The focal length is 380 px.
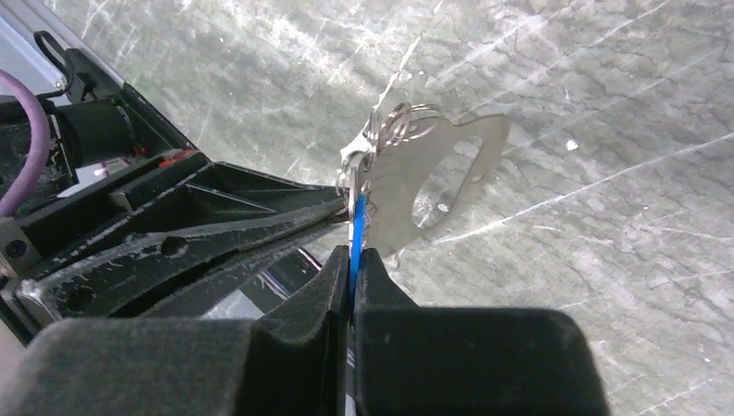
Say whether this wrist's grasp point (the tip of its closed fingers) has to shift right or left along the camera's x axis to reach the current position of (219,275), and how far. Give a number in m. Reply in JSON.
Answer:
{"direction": "left", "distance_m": 0.059}

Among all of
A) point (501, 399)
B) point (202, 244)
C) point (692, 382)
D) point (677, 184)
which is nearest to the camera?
point (501, 399)

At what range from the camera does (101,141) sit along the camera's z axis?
1.228 ft

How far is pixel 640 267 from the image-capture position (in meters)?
0.23

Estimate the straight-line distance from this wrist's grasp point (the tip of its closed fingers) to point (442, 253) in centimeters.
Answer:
15.7

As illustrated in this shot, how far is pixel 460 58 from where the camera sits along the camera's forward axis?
235 millimetres

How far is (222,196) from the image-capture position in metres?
0.17

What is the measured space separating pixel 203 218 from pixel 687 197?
0.844 ft

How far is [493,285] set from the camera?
0.28 metres

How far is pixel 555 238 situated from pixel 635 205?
0.05 m

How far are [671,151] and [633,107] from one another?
32 millimetres

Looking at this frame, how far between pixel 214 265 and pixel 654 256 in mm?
247

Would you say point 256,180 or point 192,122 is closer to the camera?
point 256,180

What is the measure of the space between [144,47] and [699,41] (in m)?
0.43

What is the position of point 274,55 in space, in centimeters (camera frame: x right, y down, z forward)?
(-7.9, -12.0, 29.8)

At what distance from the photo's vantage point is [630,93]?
0.20m

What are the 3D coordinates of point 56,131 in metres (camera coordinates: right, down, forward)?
(-0.285, -0.067, 0.334)

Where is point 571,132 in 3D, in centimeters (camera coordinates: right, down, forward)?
(11.7, -4.4, 22.1)

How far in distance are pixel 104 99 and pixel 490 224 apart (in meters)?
0.41

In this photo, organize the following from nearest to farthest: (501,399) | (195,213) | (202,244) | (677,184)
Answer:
(501,399) < (202,244) < (195,213) < (677,184)

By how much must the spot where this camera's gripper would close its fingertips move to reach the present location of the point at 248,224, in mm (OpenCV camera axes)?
(-47, -11, 9)

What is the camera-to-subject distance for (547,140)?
0.23m

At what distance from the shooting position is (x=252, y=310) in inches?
17.39

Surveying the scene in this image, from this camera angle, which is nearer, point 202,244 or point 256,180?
point 202,244

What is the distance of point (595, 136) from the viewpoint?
0.709 feet

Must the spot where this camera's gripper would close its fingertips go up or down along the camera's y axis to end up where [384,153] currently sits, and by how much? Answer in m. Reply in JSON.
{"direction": "up", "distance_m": 0.041}

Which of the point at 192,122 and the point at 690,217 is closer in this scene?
the point at 690,217
